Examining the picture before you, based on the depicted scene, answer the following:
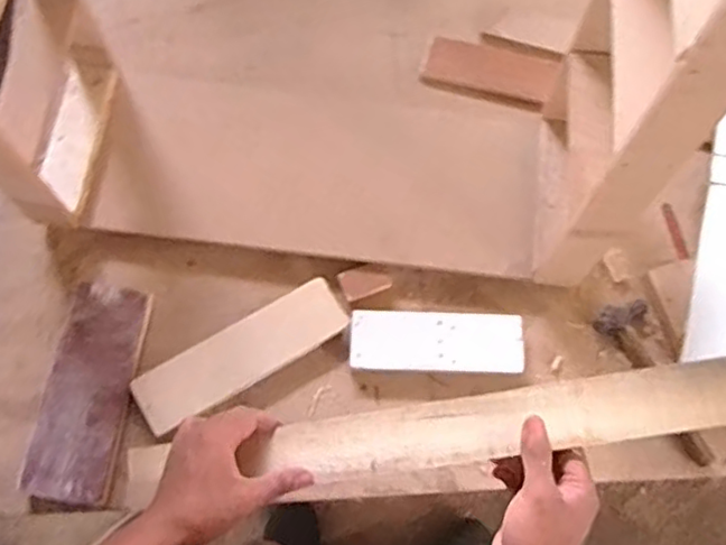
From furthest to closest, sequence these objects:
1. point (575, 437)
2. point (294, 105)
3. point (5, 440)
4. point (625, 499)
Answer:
point (625, 499) > point (294, 105) > point (5, 440) > point (575, 437)

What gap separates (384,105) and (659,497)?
3.394ft

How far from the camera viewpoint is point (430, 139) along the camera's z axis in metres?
0.848

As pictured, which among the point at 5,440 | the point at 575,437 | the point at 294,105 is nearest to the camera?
the point at 575,437

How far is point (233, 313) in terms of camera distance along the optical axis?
786 millimetres

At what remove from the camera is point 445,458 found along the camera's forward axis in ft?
1.924

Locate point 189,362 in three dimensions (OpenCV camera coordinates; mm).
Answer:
(-183, 95, 748)

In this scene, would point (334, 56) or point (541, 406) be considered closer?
point (541, 406)

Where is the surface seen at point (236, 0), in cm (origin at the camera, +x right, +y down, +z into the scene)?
(-16.2, -35.0, 91.2)

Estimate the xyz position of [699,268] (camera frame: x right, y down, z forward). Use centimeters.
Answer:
(37.2, -0.4, 78.1)

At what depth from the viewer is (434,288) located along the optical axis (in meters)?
0.793

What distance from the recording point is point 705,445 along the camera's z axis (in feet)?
2.411

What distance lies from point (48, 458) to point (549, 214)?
1.928 ft

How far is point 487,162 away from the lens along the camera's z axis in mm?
831

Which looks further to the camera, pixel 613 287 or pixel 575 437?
pixel 613 287

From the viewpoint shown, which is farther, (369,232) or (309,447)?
(369,232)

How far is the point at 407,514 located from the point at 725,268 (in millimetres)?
854

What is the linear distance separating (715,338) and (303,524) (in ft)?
3.155

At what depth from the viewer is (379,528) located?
55.43 inches

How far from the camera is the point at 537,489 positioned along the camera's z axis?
21.34 inches

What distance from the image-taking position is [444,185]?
82.9 centimetres

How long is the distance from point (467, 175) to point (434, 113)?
0.302ft

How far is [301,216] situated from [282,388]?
7.78 inches
